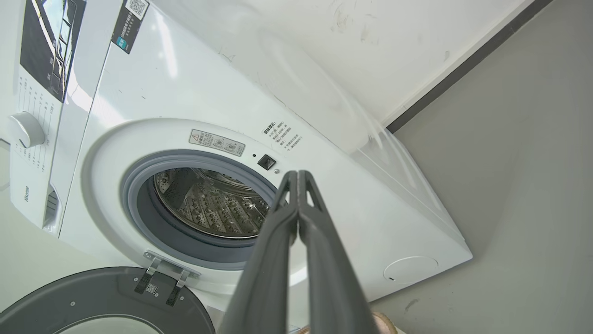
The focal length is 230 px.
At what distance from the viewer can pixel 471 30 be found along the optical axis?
721mm

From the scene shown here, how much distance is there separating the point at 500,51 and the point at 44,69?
1.128 metres

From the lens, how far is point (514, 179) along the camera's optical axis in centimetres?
49.6

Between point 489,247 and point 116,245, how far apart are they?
809 millimetres

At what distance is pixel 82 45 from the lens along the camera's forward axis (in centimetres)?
26.3

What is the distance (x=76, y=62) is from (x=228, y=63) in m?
0.198

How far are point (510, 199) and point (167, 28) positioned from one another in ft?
2.262

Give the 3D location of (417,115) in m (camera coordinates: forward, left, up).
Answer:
(0.899, -0.481, 0.193)

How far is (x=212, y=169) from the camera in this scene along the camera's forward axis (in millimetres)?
375

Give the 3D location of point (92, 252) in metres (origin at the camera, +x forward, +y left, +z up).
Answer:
(0.526, 0.484, -0.211)

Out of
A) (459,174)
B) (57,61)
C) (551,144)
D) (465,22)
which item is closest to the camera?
(57,61)

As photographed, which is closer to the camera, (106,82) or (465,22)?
(106,82)

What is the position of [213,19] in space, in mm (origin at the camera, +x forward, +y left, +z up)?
(317, 115, 203)

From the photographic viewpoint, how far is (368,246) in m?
0.444

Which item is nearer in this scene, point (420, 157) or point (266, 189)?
point (266, 189)

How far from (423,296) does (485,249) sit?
167mm

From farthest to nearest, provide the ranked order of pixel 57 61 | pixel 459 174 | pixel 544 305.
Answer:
pixel 459 174 > pixel 544 305 > pixel 57 61

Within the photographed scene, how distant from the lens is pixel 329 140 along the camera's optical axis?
0.320 meters

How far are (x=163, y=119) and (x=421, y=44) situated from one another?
2.702ft

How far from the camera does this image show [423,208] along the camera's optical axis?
432 mm

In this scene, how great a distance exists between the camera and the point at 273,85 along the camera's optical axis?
306mm

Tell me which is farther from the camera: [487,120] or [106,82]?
[487,120]

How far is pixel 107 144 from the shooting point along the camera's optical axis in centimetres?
35.5
